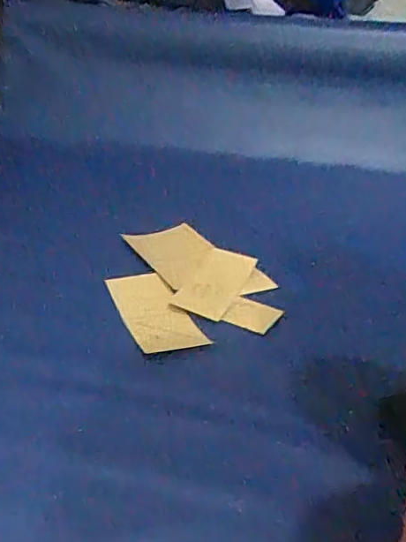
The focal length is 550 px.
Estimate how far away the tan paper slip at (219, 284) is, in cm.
77.4
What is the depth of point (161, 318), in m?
0.708
